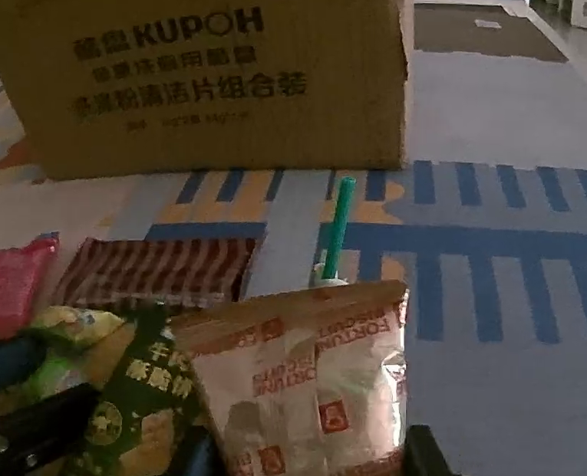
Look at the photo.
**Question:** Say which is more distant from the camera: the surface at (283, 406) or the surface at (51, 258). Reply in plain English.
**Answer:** The surface at (51, 258) lies farther out.

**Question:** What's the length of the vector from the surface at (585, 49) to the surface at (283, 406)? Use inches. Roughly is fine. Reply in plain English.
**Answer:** It comes to 126 inches.

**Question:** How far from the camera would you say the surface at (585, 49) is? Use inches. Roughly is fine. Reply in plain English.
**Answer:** Maybe 95 inches.

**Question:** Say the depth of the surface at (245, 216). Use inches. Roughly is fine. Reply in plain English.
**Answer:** Approximately 9 inches.

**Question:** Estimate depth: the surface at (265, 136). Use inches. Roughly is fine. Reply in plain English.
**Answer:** 10 inches, roughly.

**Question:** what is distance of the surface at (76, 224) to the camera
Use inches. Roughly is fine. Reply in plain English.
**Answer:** It's 10 inches away.

